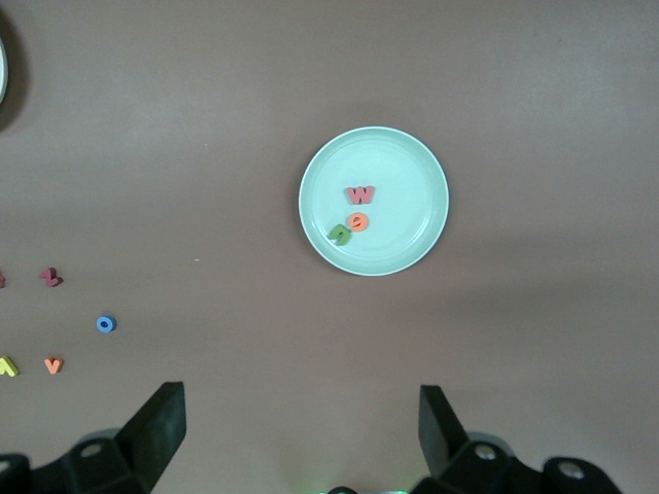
Which way, up or down in its own camera frame, should the end effector shift to point directly at the blue plate located at (406, 211)? Up
Say the depth of the blue plate located at (406, 211). 55.0 centimetres
Please say if the blue plate located at (406, 211) is on the left or right of the tool. Right
